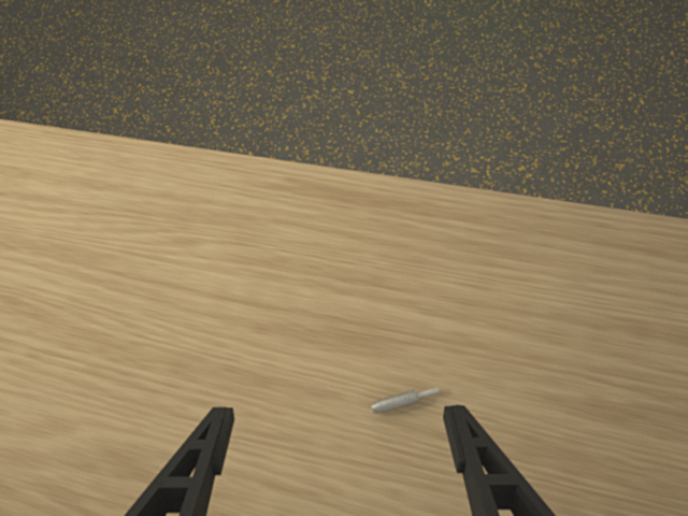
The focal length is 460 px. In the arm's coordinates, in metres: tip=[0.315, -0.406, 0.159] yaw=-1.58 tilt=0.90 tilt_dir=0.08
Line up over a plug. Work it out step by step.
Plug: pixel (401, 400)
Going straight down, the gripper lands at: (369, 431)
Offset right in the picture ≈ 0.025 m
Offset up in the picture ≈ 0.021 m
Picture right, in the arm's axes = (cos(yaw), sin(yaw)) = (cos(-1.58), sin(-1.58)) = (-0.009, -1.000)
Picture up, in the arm's axes = (-sin(yaw), cos(yaw)) = (1.000, -0.009)
Move = offset right * picture right + offset up * picture up = 0.025 * (-0.009, -1.000) + 0.021 * (1.000, -0.009) = (0.021, -0.025) m
Goal = tip + move = (0.315, -0.406) + (0.021, -0.025) = (0.336, -0.431) m
Distance to move = sqrt(0.021^2 + (-0.025)^2) = 0.033 m
Already lined up (within 0.02 m)? 0.033 >= 0.02, so no
